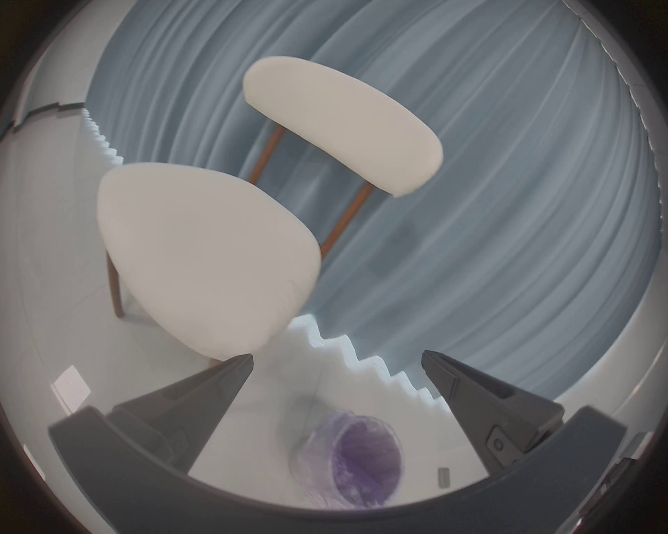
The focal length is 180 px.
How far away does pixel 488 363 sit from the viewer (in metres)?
0.62

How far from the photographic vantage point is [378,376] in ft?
2.70

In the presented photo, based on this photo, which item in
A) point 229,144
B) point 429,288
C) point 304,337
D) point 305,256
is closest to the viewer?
point 305,256

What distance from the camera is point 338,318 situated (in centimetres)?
74.3

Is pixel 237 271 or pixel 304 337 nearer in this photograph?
pixel 237 271

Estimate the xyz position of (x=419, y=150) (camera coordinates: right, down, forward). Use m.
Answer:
(0.154, -0.212, 0.273)

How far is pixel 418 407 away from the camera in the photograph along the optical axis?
76.4 centimetres

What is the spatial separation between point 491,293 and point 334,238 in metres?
0.64

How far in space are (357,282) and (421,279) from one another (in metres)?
0.23

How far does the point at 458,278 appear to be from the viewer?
576 mm

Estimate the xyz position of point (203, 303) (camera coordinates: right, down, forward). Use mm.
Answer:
(-124, 34, 147)

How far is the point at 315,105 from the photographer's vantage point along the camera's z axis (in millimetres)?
306

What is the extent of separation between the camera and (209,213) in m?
0.23

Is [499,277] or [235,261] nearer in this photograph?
[235,261]

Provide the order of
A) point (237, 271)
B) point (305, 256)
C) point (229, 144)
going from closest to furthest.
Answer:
1. point (237, 271)
2. point (305, 256)
3. point (229, 144)

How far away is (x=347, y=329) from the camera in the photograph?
29.75 inches

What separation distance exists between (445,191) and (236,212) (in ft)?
1.82

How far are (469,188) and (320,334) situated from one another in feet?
2.59

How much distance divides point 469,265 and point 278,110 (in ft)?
2.42

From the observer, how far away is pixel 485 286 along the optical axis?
1.838ft

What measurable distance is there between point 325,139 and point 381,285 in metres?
0.48

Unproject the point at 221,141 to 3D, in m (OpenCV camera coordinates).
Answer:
(-0.373, -0.417, 0.457)

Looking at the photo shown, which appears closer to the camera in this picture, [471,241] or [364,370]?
[471,241]
